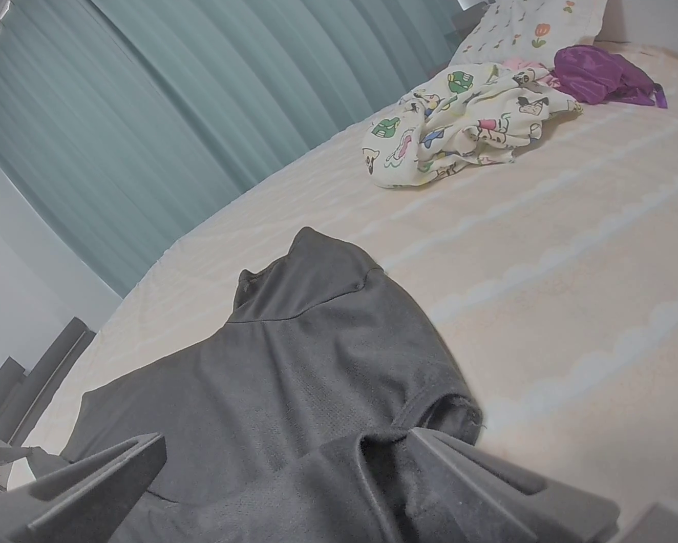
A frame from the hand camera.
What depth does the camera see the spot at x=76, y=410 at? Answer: ~33.8 cm
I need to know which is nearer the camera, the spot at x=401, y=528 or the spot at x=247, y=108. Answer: the spot at x=401, y=528
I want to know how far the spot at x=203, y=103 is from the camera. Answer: ~125.1 cm
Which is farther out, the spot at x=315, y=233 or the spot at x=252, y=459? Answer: the spot at x=315, y=233
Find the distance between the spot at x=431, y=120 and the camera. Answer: ~31.6 cm
